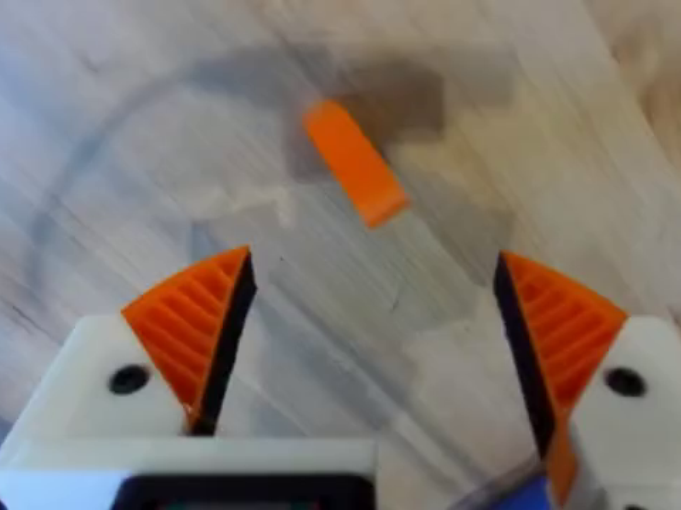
In this image, the depth of point column 84, row 343 is roughly 164 mm.
The estimated depth of point column 77, row 356 from the camera is 159 mm.
From where the picture was taken, point column 118, row 393 is about 146 mm away.
The camera sees point column 371, row 138 at a depth of 276 mm.
